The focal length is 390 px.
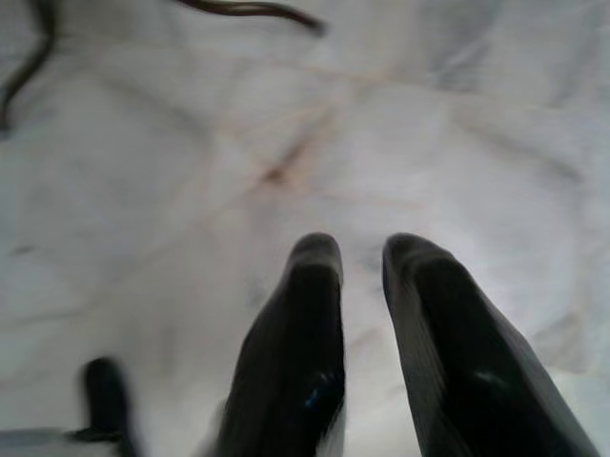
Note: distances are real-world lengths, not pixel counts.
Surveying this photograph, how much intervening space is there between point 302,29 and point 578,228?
2.220 feet

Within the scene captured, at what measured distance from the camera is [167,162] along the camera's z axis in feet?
2.536

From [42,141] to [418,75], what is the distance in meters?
0.788

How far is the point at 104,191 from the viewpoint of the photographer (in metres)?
0.773

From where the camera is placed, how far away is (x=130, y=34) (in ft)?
2.699

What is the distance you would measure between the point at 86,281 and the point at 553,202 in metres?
0.920

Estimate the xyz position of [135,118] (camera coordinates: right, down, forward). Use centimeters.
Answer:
(-34.9, -22.0, 79.2)

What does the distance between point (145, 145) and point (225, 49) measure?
0.857 feet

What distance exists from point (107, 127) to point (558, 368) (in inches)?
37.85

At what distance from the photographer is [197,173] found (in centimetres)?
76.2

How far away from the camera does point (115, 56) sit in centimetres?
81.5

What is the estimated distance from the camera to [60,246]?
2.482 ft

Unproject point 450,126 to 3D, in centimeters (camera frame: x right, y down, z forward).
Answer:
(29.0, -19.6, 75.8)

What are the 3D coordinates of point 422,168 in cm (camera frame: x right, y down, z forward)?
(23.0, -11.0, 74.3)

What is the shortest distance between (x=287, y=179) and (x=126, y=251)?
1.137 ft

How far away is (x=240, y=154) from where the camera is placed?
0.756m

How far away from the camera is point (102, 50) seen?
819 mm

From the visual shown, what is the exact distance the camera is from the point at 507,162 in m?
0.750
